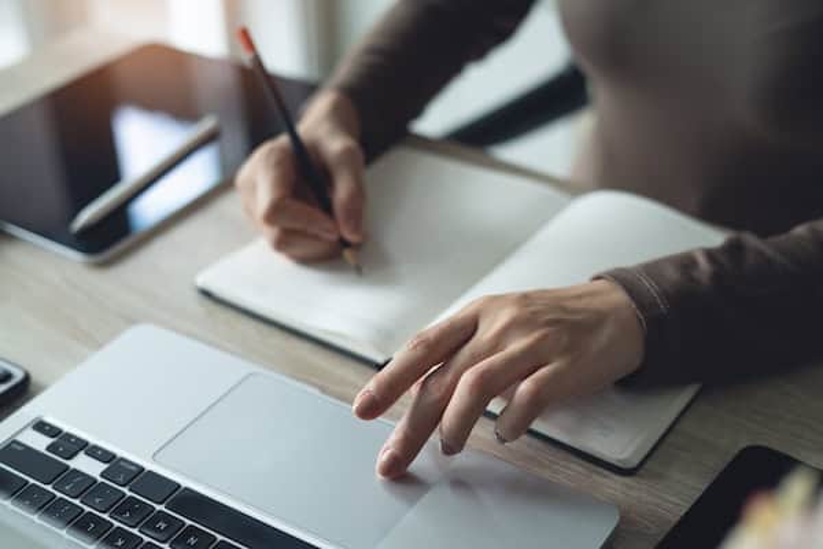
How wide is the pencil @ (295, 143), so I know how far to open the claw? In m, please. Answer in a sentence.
I'd put it at 0.006 meters.

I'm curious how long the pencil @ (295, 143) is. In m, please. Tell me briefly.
Around 0.167 meters long.

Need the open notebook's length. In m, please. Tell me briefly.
Around 0.305 meters long.

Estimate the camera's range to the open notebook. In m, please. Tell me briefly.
Roughly 1.032 meters from the viewpoint.

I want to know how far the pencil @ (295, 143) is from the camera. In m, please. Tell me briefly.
About 1.078 meters from the camera.

